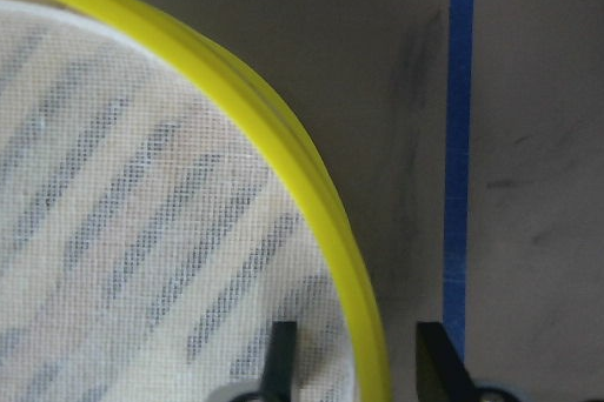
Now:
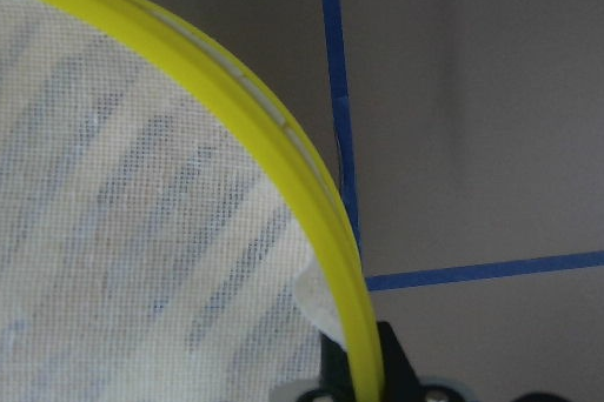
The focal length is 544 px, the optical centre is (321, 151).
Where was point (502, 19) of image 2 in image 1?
out of view
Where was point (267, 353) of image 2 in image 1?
out of view
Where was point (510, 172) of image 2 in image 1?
out of view
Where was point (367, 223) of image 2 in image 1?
out of view
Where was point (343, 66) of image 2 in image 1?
out of view
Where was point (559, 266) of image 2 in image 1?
out of view
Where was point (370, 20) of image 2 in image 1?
out of view
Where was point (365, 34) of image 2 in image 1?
out of view
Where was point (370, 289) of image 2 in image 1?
out of view
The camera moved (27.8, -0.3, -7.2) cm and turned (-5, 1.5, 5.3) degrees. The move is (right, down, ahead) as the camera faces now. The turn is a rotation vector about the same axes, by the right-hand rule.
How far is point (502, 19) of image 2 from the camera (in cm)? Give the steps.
Match in image 1: out of view, so can't triangulate
Depth ≈ 31.5 cm
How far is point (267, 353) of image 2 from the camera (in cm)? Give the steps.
Match in image 1: out of view, so can't triangulate
Depth ≈ 15.1 cm
